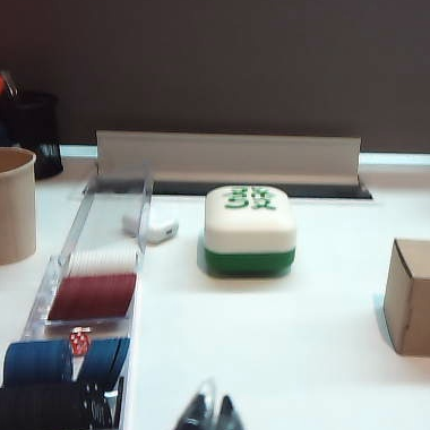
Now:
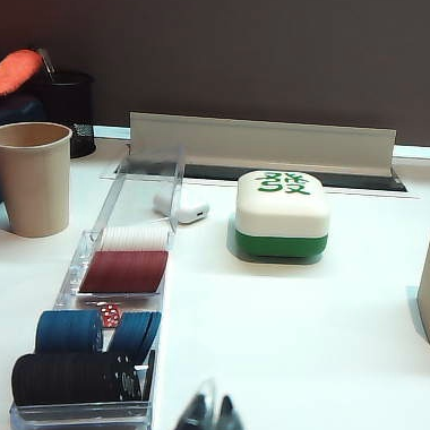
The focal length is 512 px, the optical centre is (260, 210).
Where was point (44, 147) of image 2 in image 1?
[8, 174]
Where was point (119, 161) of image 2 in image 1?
[87, 180]
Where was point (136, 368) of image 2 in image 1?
[106, 395]
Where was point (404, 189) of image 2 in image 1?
[370, 196]
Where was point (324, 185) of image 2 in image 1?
[291, 196]
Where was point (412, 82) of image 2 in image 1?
[373, 91]
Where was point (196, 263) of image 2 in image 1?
[166, 282]
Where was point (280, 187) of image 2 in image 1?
[246, 203]
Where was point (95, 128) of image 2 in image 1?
[61, 147]
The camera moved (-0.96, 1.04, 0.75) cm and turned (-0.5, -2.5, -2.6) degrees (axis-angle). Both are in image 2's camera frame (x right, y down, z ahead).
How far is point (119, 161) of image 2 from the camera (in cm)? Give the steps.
In image 1: (87, 180)
Lens distortion: small
Corrected for the turn = (87, 180) rotated by (0.5, 2.5, 2.6) degrees = (113, 169)
Disparity in y = 169 − 161 = 8 px, too small to triangulate
Estimated depth ≈ 68.2 cm
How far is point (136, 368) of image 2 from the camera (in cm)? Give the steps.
In image 1: (106, 395)
Lens distortion: small
Corrected for the turn = (106, 395) rotated by (0.5, 2.5, 2.6) degrees = (123, 381)
Disparity in x = 123 − 136 = -13 px
Pixels from centre = 123 − 260 = -137 px
Depth = (focal length × move right − pixels from centre × move ahead) / disparity = (512 × (-0.96) − (-137) × 0.75) / (-13) = (-491.52 − (-102.75)) / (-13) = -388.77 / (-13) = 29.9 cm
